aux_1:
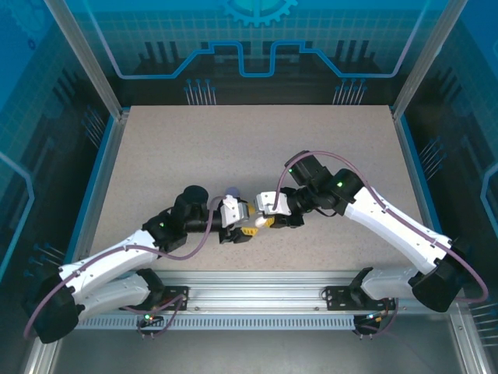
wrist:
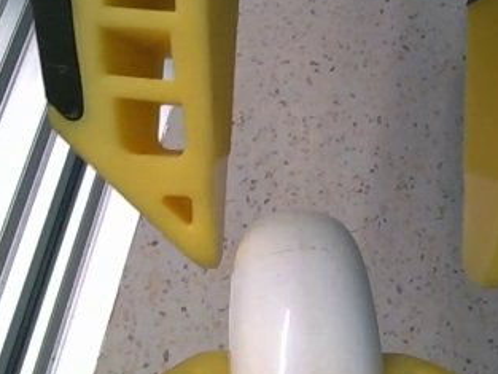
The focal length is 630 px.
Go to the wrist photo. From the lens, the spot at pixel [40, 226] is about 31.5 cm away.
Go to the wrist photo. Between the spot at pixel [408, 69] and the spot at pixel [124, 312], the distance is 19.8 cm.
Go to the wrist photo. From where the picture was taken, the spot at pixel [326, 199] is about 32.2 cm away.
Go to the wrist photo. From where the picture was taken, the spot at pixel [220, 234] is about 11.0 cm away.
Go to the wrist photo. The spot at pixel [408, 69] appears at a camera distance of 34.2 cm.
